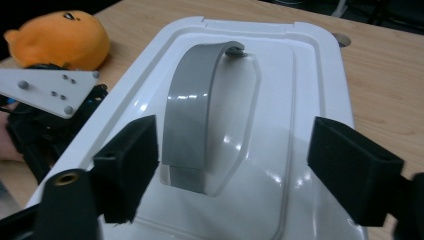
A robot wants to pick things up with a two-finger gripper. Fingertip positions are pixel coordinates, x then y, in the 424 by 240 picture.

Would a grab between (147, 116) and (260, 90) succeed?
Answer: Yes

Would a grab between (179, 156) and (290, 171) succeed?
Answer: No

